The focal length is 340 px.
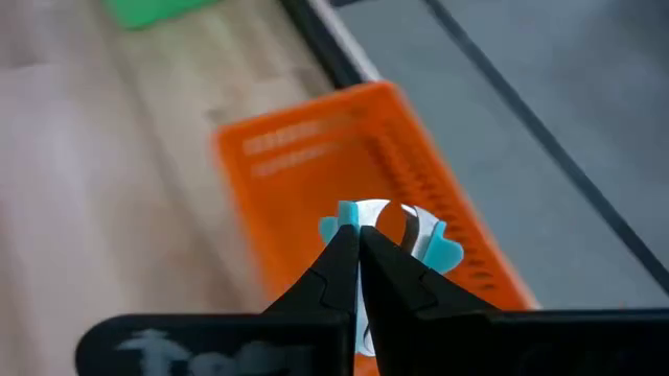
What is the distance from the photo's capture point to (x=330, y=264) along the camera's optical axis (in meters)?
0.078

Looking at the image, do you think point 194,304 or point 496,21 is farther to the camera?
point 496,21

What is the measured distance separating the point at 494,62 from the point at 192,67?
1.516 m

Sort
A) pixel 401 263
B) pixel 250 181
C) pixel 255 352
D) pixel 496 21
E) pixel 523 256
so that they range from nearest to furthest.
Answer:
pixel 255 352 < pixel 401 263 < pixel 250 181 < pixel 523 256 < pixel 496 21

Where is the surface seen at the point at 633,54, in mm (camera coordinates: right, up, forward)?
(1438, 628, 1611)

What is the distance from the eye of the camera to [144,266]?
19.8 cm

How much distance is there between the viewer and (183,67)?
0.256 meters

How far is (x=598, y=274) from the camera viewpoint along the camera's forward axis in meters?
1.111

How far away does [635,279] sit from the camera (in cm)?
112.4

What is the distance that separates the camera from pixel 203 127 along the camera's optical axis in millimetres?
239

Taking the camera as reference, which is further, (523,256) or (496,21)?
(496,21)

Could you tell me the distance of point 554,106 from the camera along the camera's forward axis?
55.56 inches

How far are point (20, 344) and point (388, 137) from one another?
0.231m

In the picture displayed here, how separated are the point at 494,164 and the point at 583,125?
19.66 inches

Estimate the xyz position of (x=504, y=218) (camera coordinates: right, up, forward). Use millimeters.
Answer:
(578, -108, 1142)

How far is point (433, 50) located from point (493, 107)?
0.344 m

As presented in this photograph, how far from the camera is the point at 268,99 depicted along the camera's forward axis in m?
0.255

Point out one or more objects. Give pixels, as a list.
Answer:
- teal stapler remover (431, 242)
